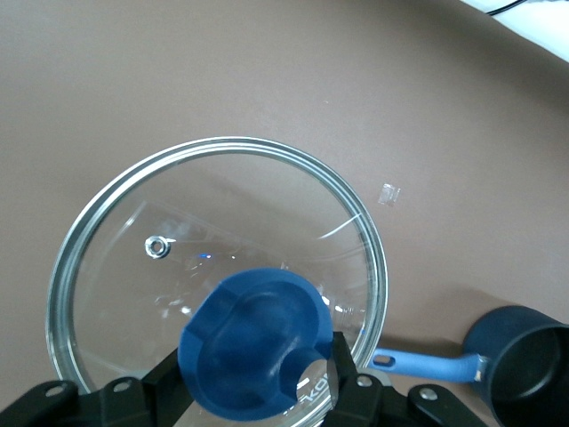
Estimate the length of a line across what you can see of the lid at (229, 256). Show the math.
Actual span ≈ 17.6 cm
Endpoints: (52, 273), (381, 243)
Span in pixels = √((381 − 52)² + (273 − 243)²) = 330 px
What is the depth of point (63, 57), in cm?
45.9
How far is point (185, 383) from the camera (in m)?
0.129
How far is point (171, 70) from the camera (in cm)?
46.7
